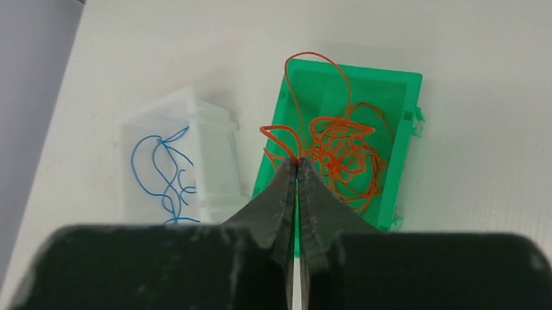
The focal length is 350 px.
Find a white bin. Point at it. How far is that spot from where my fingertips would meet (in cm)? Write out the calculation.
Where the fingertips would meet: pixel (298, 164), depth ≈ 14.9 cm
White bin: pixel (176, 113), depth ≈ 37.9 cm
Forward = object depth - fingertip depth = 37.9 - 14.9 = 23.0 cm
Right of the fingertips ≈ -13.5 cm
Down from the fingertips ≈ -2.8 cm
Straight-line distance = √(forward² + right² + down²) = √(23.0² + (-13.5)² + (-2.8)²) = 26.8 cm
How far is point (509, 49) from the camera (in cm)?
31.8
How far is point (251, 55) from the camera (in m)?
0.433
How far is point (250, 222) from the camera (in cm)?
7.9
